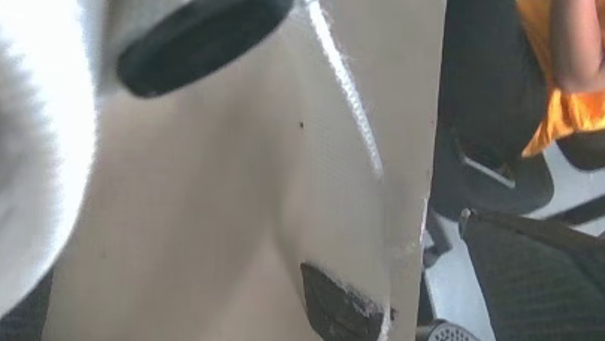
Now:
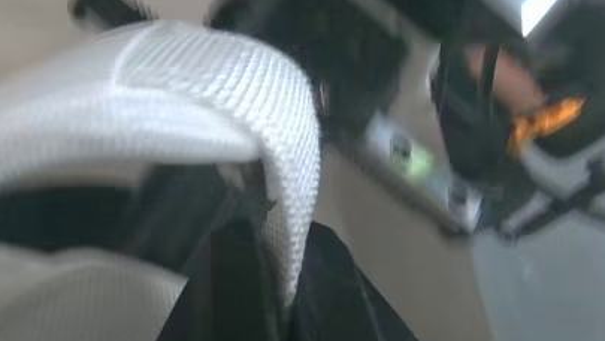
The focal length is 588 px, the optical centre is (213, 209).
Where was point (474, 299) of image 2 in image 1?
[422, 84]
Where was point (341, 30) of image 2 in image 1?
out of view
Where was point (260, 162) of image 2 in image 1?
moved
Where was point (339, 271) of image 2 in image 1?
on the gripper
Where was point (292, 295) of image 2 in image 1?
moved
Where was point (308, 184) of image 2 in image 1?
moved
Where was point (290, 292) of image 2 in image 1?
moved
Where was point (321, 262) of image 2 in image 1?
on the gripper
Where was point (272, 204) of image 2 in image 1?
moved
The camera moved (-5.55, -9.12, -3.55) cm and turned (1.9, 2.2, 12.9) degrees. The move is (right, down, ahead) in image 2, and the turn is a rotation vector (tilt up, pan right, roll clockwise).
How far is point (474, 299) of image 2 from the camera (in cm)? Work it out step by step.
Same point in image 1: (422, 84)
Lens distortion: small
With the camera's turn undone = (422, 84) rotated by (-1.9, -2.2, -12.9) degrees = (365, 65)
Shift in y = 65 - 299 = -234 px
Pixels from centre = 65 - 209 = -144 px
Depth = (focal length × move down - pixels from centre × move ahead) / shift = (588 × (-9.12) - (-144) × (-3.55)) / (-234) = (-5362.56 - 511.2) / (-234) = -5873.76 / (-234) = 25.1 cm
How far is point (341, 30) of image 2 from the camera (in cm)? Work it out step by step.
Same point in image 1: out of view, so can't triangulate
Estimated depth ≈ 13.2 cm
